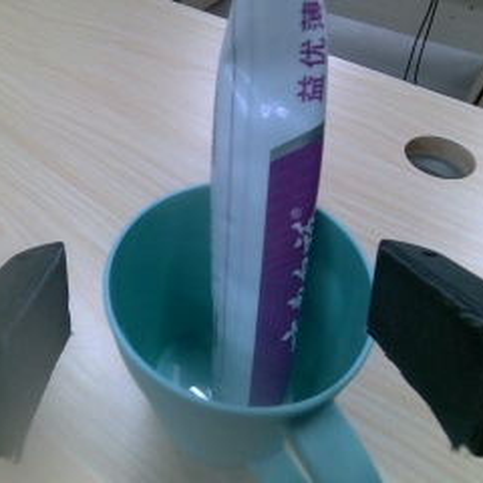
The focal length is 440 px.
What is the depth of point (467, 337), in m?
0.068
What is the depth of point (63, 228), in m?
0.291
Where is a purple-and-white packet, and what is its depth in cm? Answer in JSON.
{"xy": [270, 75], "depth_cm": 11.7}
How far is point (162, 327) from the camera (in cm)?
20.5
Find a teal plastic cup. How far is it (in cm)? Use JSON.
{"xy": [292, 439], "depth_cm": 11.9}
